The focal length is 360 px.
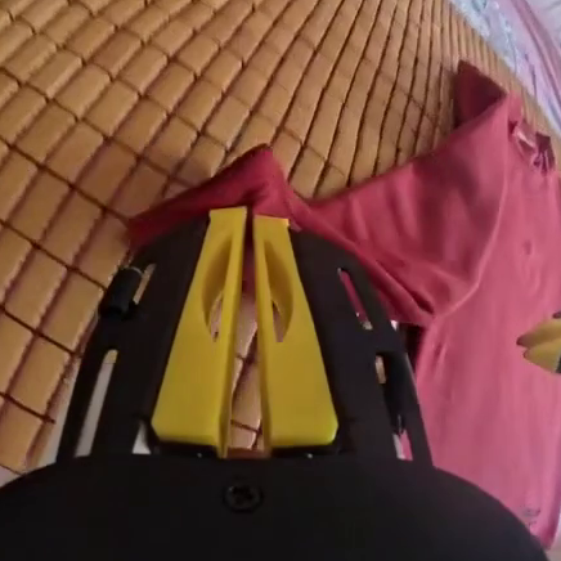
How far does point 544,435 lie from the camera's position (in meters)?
0.560

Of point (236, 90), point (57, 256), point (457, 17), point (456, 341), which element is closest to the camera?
point (57, 256)

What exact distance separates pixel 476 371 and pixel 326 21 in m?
0.519

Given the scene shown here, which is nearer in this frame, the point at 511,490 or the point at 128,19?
the point at 128,19

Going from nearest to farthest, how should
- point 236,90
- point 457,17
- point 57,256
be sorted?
point 57,256
point 236,90
point 457,17

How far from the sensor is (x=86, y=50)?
0.246 m

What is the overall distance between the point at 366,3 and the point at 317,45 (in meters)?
0.194

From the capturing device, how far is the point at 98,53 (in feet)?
0.825

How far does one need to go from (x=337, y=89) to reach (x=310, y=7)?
0.455 feet

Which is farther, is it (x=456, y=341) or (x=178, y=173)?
(x=456, y=341)

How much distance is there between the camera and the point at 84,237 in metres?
0.242

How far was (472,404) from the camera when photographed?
450mm

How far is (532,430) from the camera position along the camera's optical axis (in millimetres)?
535

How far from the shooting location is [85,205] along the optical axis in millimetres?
244

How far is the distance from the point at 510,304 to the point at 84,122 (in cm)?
62.8

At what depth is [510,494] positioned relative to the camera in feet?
1.595

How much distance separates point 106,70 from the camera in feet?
0.838

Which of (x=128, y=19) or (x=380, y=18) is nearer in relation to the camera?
(x=128, y=19)

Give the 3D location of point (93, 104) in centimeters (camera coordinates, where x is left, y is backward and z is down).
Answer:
(15.5, -24.9, -14.0)

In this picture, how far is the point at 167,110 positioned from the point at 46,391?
24.7 centimetres

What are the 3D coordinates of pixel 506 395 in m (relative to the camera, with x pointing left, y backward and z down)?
(-0.349, -0.500, 0.191)

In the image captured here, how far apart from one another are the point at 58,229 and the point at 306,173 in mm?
232

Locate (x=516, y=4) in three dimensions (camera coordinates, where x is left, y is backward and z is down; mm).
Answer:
(-1085, -1089, -1137)
